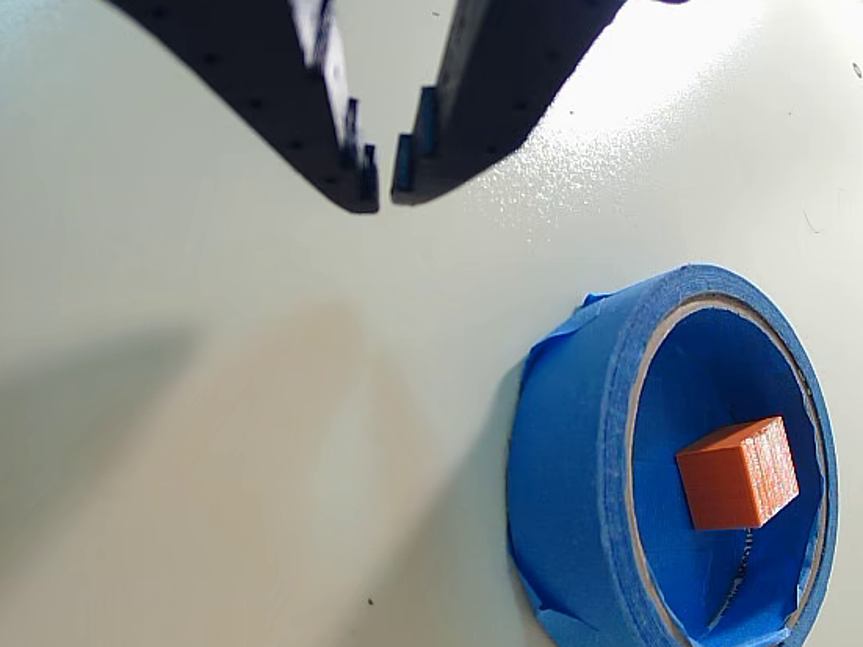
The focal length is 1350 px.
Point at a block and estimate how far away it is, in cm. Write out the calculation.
Pixel: (738, 475)
Endpoints: (684, 491), (792, 465)
Apparent size = √((792 - 684)² + (491 - 465)²) = 111 px
Real size ≈ 1.5 cm
Distance = focal length × real size / apparent size = 1350 × 1.5 / 111 = 18.2 cm
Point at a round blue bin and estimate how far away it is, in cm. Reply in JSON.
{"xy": [599, 495], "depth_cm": 15.8}
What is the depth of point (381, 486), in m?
0.16
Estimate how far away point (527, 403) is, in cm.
16.9
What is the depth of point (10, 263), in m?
0.13
